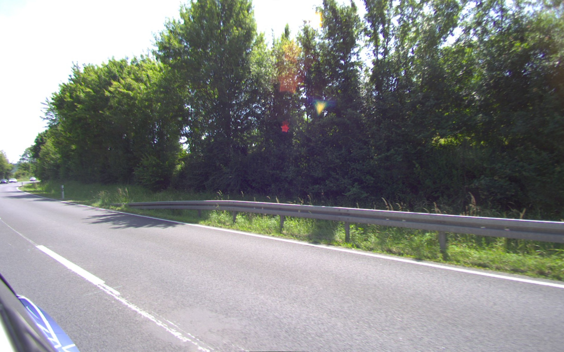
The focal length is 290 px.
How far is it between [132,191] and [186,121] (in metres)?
8.75

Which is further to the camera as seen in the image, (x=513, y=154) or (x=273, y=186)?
(x=273, y=186)

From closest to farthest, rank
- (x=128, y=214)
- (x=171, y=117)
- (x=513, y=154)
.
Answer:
(x=513, y=154) → (x=128, y=214) → (x=171, y=117)

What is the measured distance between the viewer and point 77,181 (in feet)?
130

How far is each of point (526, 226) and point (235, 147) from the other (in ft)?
46.5

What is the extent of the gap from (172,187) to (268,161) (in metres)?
9.39

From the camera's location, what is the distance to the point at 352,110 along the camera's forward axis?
1024 centimetres

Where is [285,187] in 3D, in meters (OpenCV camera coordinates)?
(0.34, 0.54, 12.94)

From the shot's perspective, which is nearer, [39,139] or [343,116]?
[343,116]

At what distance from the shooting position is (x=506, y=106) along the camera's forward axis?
7.89 metres

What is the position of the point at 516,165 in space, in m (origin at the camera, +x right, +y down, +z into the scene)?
(6.02, -0.25, 7.40)

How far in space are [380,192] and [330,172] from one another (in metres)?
2.07

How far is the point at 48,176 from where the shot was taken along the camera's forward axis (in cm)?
4830

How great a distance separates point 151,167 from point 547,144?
21.0 meters

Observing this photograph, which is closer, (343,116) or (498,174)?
(498,174)

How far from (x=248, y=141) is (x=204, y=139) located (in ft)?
8.72

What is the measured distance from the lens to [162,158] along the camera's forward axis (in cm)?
2224

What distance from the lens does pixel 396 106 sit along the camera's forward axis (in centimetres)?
974

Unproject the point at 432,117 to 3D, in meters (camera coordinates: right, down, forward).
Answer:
(4.62, -1.66, 8.74)

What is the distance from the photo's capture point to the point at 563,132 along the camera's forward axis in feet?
22.1

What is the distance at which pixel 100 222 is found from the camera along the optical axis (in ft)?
35.0

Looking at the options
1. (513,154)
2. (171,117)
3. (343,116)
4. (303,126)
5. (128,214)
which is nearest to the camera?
(513,154)

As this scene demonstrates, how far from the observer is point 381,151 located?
9.86 meters
